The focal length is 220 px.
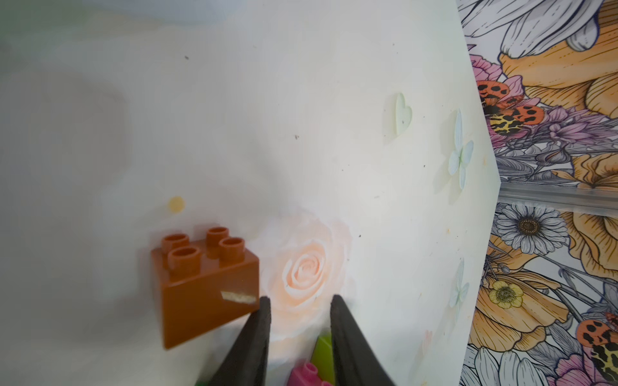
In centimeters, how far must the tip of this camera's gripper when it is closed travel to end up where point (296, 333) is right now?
6.7

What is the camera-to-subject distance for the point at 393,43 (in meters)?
0.19

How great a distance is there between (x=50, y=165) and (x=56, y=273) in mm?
34

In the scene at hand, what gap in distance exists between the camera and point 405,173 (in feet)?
0.74

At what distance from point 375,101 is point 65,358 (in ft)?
0.71

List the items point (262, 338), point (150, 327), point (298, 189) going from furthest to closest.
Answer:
point (298, 189)
point (150, 327)
point (262, 338)

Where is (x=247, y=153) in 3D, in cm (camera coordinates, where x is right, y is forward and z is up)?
(-2.9, 11.3, 1.6)

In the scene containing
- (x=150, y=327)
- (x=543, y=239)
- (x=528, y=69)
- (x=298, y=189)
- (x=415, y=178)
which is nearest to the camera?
(x=150, y=327)

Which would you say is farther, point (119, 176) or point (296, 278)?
point (296, 278)

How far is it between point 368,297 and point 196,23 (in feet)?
0.73

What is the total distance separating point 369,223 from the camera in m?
0.19

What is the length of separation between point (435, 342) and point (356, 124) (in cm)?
36.5

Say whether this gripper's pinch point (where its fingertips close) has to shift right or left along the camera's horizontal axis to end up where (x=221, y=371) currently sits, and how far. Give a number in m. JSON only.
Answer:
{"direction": "left", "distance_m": 0.023}

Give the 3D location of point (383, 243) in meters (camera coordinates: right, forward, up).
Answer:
(0.079, 0.210, -0.051)

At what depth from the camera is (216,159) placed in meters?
0.10

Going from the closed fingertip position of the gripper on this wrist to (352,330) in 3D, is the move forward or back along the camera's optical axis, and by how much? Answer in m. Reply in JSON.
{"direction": "back", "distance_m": 0.021}

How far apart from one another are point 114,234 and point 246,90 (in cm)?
8.1

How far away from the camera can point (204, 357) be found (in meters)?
0.11

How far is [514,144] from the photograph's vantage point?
1.448 ft

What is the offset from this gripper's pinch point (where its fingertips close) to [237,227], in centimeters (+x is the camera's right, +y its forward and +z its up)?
(-3.4, 1.8, 3.0)

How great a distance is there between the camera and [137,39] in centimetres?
8.1

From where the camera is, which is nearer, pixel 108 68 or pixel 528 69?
pixel 108 68

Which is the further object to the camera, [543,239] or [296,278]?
[543,239]

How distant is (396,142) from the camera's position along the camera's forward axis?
20.9 cm

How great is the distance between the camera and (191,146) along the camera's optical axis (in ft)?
0.32

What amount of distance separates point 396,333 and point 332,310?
20.7 cm

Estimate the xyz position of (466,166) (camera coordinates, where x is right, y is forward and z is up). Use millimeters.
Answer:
(271, 356, 31)
